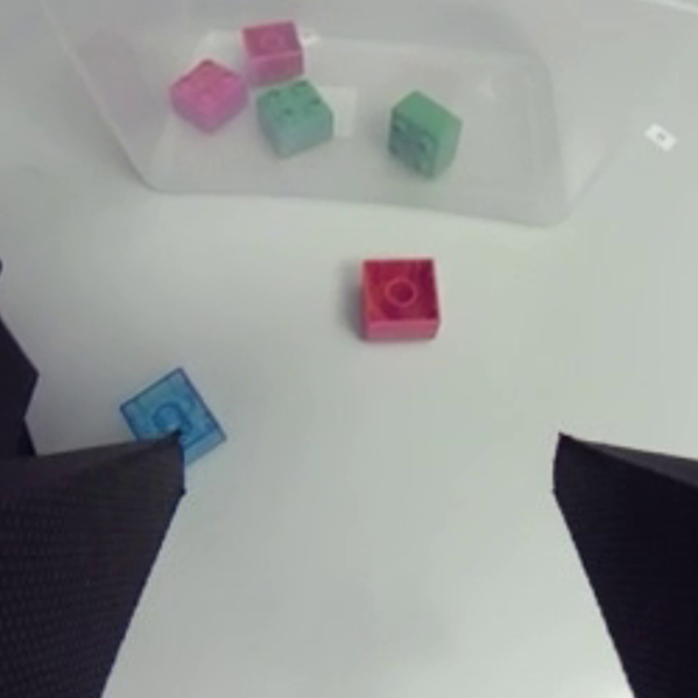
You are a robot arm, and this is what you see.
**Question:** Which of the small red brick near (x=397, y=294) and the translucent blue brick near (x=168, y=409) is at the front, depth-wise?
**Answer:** The translucent blue brick is closer to the camera.

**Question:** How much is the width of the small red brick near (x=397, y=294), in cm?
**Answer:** 3.3 cm wide.

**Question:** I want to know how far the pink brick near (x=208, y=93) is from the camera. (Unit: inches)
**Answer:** Looks like 9.8 in.

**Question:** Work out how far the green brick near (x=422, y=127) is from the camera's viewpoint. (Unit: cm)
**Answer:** Looks like 25.9 cm.

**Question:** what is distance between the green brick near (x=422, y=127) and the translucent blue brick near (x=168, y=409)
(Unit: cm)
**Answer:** Straight line: 15.6 cm.

